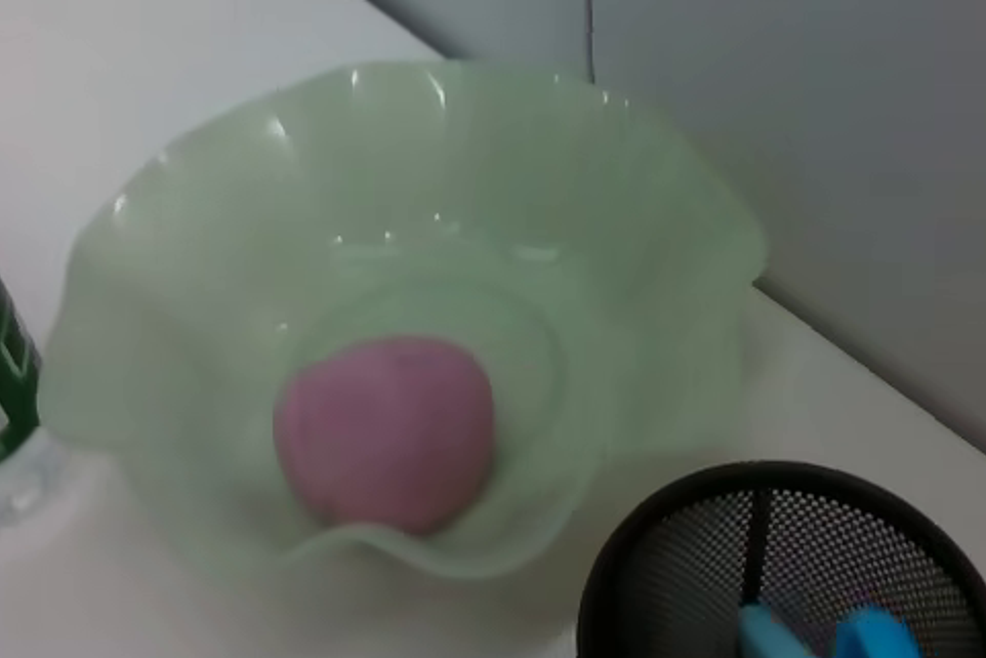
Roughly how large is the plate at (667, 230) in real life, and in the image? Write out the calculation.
Real size ~ 21.0 cm
Opposite edges: (62, 294), (743, 339)
Size in the image = sqrt((743 - 62)**2 + (339 - 294)**2) = 682 px
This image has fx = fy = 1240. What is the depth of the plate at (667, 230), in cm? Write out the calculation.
Depth = focal length * real size / size in the image = 1240 * 21.0 / 682 = 38.2 cm
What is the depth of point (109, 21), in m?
0.591
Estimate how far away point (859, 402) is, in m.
0.408
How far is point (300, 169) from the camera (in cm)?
44.8
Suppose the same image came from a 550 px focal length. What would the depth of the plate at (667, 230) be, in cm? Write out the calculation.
Depth = focal length * real size / size in the image = 550 * 21.0 / 682 = 16.9 cm
